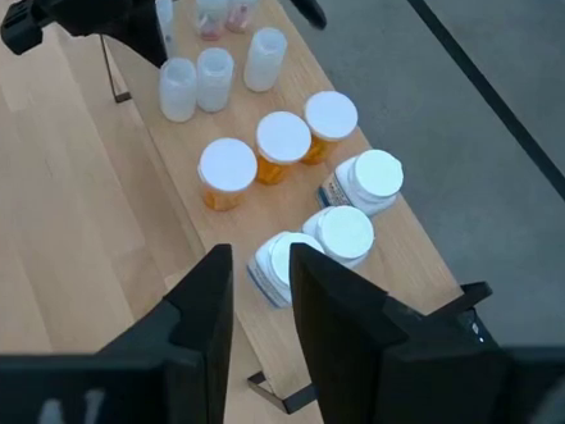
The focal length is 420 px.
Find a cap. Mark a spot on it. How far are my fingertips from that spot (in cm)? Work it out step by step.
Where the fingertips would meet: at (264, 267), depth ≈ 10.9 cm
Cap: at (228, 163), depth ≈ 32.8 cm
Forward = object depth - fingertip depth = 32.8 - 10.9 = 21.9 cm
Right of the fingertips ≈ -0.6 cm
Down from the fingertips ≈ -4.4 cm
Total distance = √(forward² + right² + down²) = √(21.9² + (-0.6)² + (-4.4)²) = 22.3 cm
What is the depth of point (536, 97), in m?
1.626
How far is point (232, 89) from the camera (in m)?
0.426
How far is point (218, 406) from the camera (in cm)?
7.4
